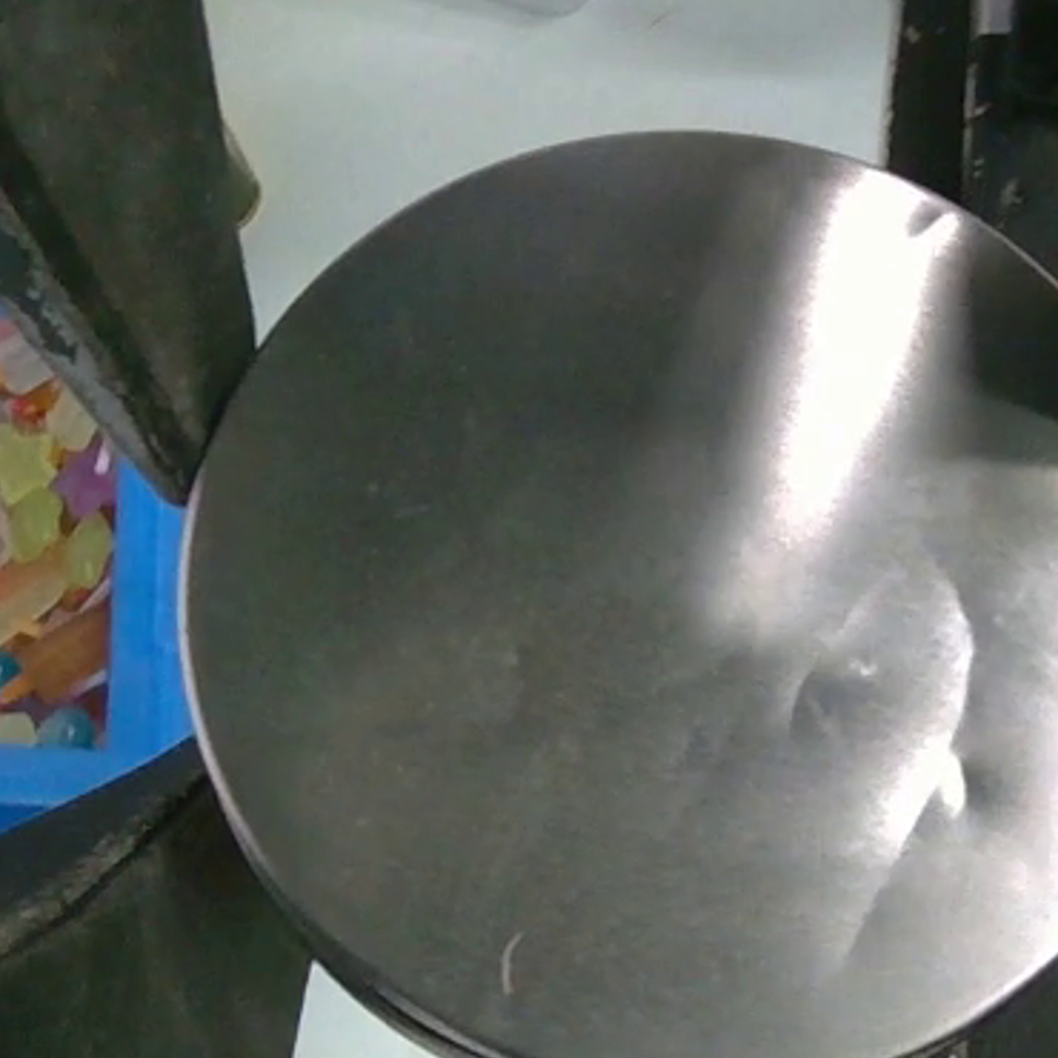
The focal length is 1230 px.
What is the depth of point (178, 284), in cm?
9.4
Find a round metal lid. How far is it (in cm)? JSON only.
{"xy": [693, 579], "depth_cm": 9.6}
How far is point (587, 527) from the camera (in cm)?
9.6
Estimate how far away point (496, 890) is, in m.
0.087
